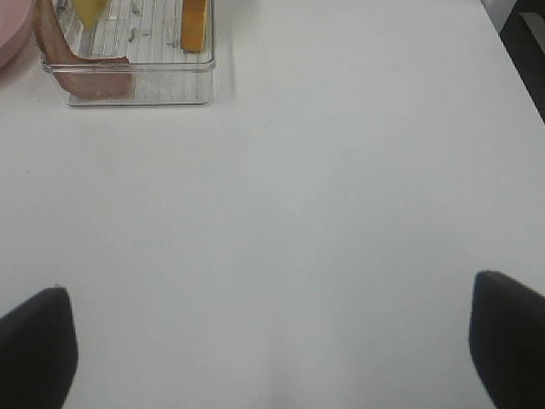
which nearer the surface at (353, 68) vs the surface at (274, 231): surface at (274, 231)
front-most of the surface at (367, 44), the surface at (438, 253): surface at (438, 253)
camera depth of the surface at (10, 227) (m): 0.371
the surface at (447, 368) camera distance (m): 0.337
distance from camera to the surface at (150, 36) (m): 0.488
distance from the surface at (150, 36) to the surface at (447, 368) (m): 0.377
